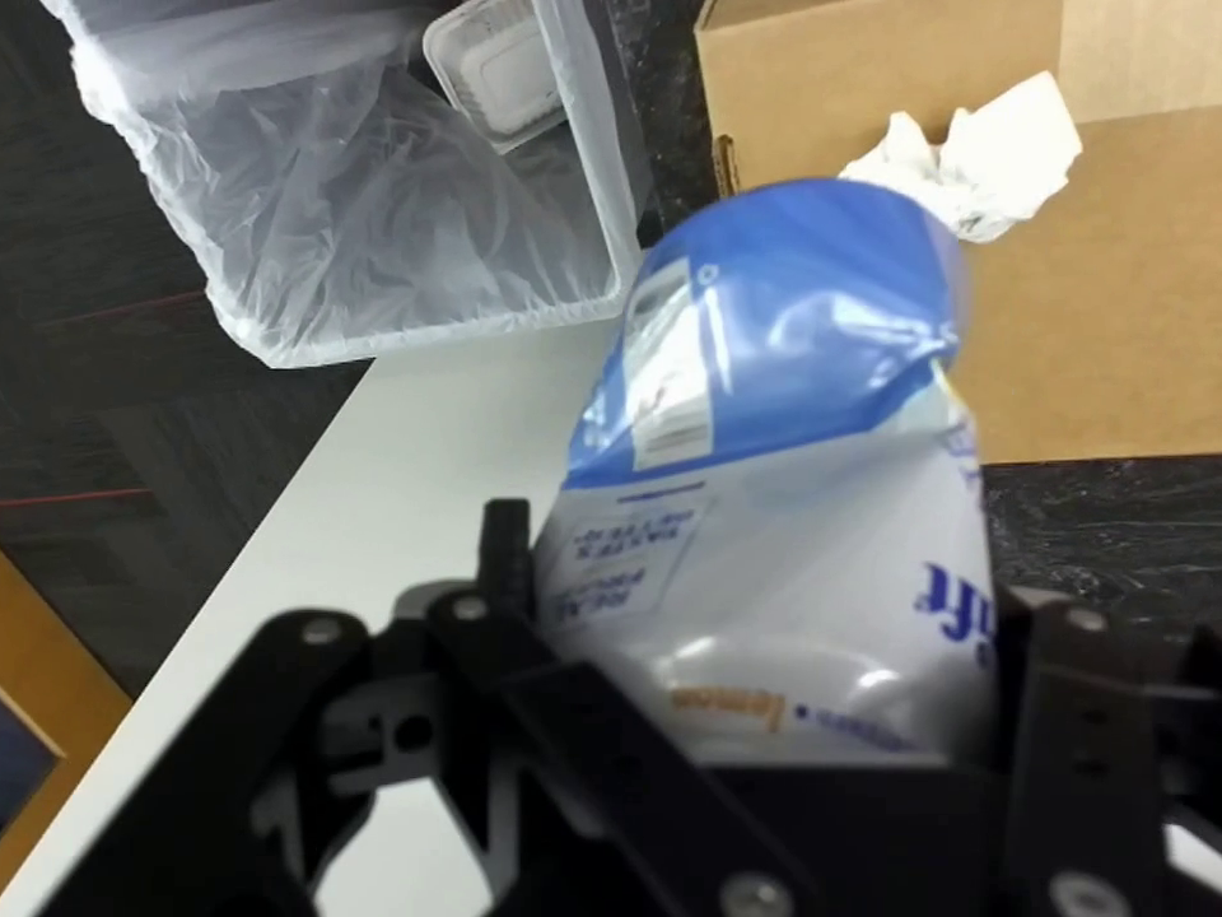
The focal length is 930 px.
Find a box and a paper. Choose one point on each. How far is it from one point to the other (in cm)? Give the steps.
Box: at (1151, 335), depth ≈ 36.8 cm
Paper: at (982, 180), depth ≈ 32.1 cm
Difference across the image ≈ 10.1 cm
Depth difference = 36.8 − 32.1 = 4.7 cm
Straight-line distance = √(difference across the image² + depth difference²) = √(10.1² + 4.7²) = 11.1 cm
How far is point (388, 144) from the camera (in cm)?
90.7
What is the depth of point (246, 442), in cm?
205.8
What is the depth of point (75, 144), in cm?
167.1
